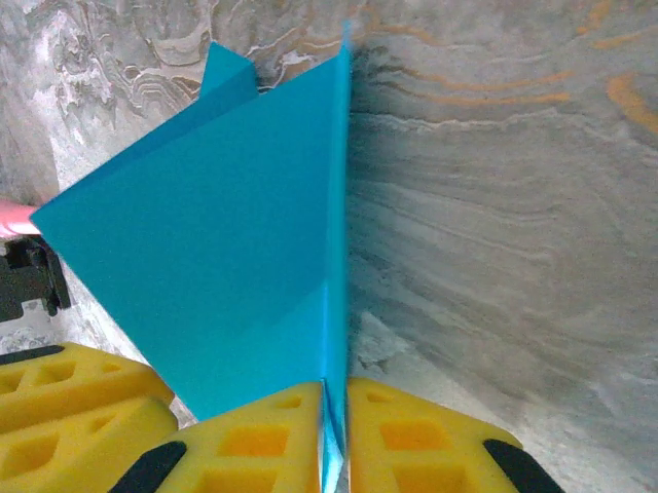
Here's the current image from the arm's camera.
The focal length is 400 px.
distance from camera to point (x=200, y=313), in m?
0.096
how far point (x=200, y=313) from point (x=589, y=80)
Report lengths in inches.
3.6
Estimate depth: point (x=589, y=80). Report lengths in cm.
6.6
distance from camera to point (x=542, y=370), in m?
0.085
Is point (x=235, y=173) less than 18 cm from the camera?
Yes
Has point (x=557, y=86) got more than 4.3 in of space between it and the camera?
No
